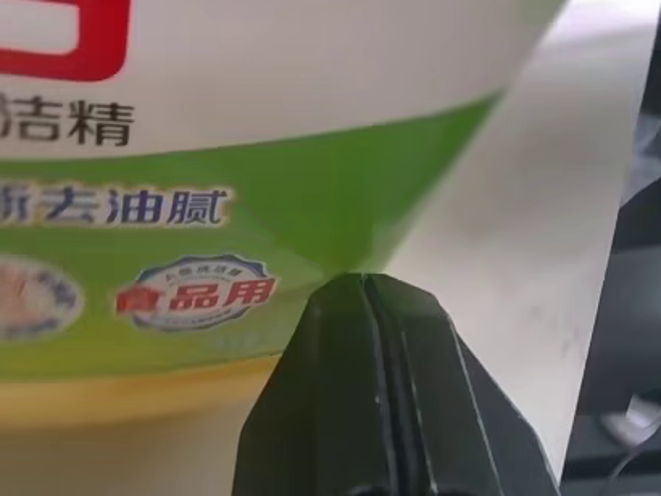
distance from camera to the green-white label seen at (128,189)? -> around 6.9 centimetres
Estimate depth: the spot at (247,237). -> around 8.0 centimetres
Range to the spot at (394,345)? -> around 7.1 centimetres
